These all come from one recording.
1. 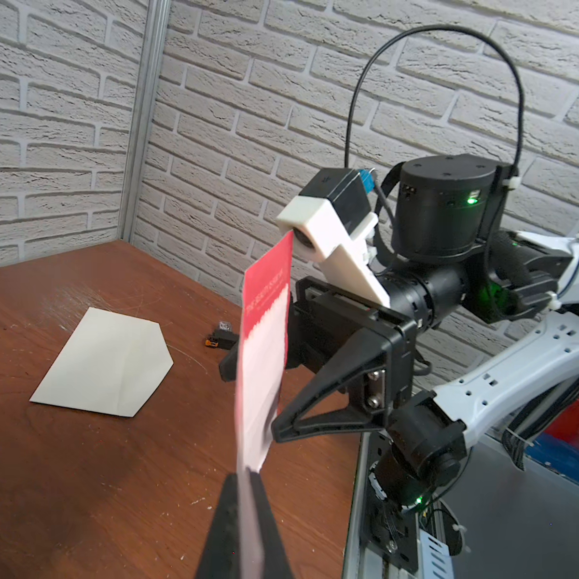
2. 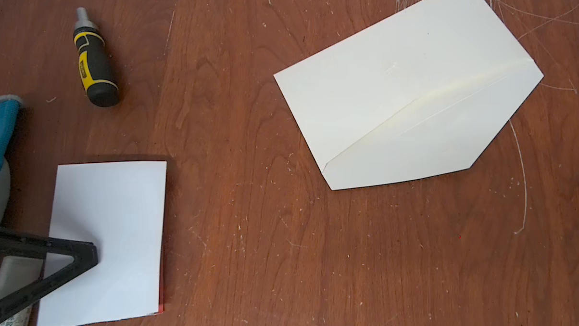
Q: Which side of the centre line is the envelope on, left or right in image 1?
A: left
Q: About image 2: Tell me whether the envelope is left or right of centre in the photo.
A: right
